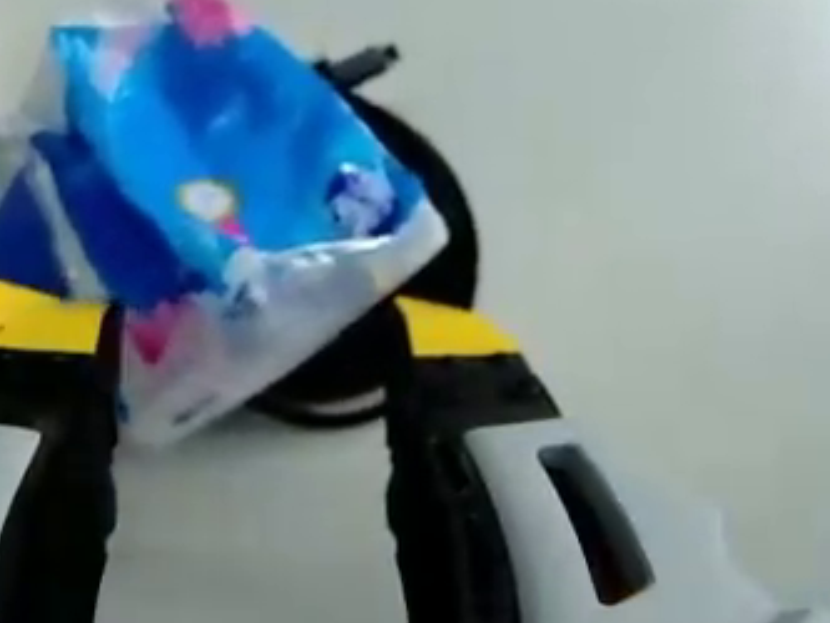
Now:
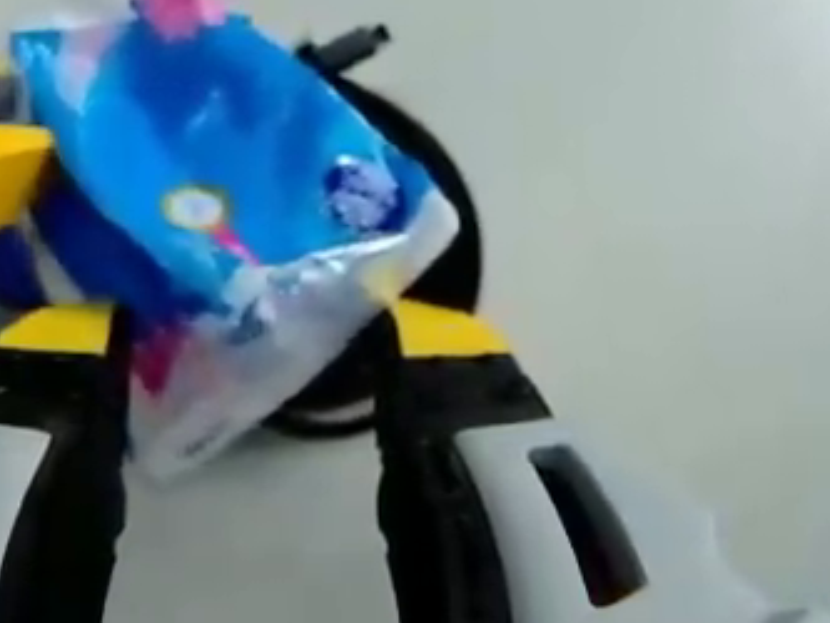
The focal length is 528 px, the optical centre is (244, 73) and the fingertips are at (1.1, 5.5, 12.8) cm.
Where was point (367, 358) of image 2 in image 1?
[372, 353]
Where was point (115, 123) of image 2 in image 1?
[145, 117]
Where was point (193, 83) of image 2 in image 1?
[216, 87]
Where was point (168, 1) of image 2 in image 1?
[202, 9]
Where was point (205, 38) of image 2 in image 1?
[233, 47]
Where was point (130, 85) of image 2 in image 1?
[162, 85]
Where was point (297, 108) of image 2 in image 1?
[309, 116]
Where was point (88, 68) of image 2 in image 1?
[122, 65]
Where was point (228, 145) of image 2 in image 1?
[243, 145]
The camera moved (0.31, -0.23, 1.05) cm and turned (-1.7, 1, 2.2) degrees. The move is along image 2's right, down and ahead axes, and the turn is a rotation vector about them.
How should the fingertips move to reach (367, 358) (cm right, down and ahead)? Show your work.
Match in image 1: (372, 353)
Lens distortion: too large to triangulate
Depth ≈ 9.2 cm
Right of the camera ≈ 2.5 cm
Down from the camera ≈ 5.7 cm
From the fingertips = (right, down, depth) − fingertips = (2.5, 5.7, 9.2) − (1.1, 5.5, 12.8) = (1.4, 0.2, -3.6) cm
Between the fingers? maybe
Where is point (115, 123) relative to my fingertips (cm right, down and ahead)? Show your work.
Match in image 1: (145, 117)
Lens distortion: too large to triangulate
Depth ≈ 14.4 cm
Right of the camera = (x − centre x) × depth ÷ focal length = (115 − 244) × 14.4 ÷ 528 = -3.5 cm
Down from the camera = (y − centre y) × depth ÷ focal length = (123 − 73) × 14.4 ÷ 528 = 1.4 cm
From the fingertips = (right, down, depth) − fingertips = (-3.5, 1.4, 14.4) − (1.1, 5.5, 12.8) = (-4.6, -4.1, 1.6) cm
Between the fingers? no
